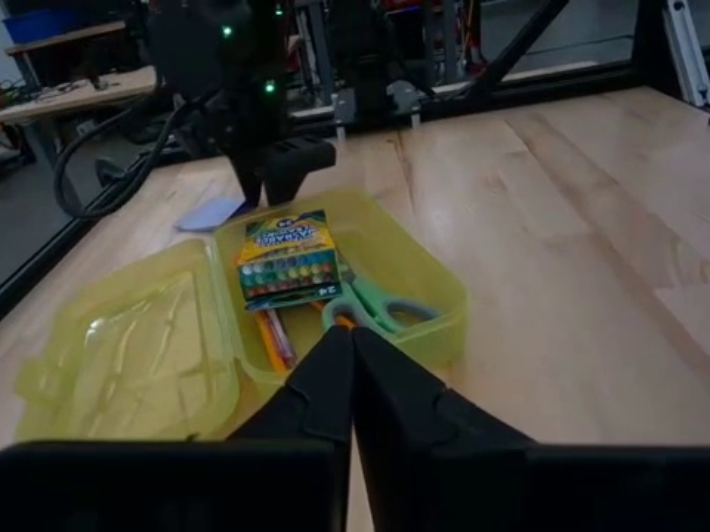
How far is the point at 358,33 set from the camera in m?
0.640

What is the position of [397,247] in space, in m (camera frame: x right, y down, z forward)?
(0.032, -0.015, 0.384)

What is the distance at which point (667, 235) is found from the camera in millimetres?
376

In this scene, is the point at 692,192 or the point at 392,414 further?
the point at 692,192

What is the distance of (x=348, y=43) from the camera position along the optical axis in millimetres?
649

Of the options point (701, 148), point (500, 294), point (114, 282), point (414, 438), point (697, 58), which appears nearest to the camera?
point (414, 438)

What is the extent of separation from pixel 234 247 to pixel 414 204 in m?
0.184

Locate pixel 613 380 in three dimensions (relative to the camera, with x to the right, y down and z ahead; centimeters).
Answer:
(13.9, 6.2, 26.9)

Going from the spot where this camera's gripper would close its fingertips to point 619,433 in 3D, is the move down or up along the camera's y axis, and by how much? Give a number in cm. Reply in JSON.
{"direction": "down", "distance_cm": 6.2}

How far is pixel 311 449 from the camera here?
35 millimetres

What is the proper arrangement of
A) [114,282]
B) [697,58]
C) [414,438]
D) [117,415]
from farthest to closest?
1. [697,58]
2. [114,282]
3. [117,415]
4. [414,438]

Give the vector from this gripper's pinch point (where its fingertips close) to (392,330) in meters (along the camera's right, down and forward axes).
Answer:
(0.022, 0.020, 0.192)

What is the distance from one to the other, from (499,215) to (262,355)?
0.818 ft

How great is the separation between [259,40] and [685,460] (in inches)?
16.06

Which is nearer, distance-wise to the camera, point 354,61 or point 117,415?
point 117,415

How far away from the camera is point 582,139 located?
55.6 centimetres

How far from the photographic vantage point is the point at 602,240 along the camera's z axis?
1.254 ft

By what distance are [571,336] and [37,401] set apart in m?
0.347

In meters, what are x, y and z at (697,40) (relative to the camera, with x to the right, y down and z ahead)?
(0.399, -0.264, 0.595)

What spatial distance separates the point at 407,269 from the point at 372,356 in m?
0.284

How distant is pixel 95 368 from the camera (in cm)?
33.5

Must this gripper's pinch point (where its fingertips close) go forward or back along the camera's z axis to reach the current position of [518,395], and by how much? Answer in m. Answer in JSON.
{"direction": "forward", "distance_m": 0.158}

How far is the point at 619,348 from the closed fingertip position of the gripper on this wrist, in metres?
0.235

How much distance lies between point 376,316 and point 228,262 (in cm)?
15.8

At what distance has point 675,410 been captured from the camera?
9.83 inches

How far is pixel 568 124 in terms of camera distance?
0.603 m

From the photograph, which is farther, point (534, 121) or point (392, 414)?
point (534, 121)
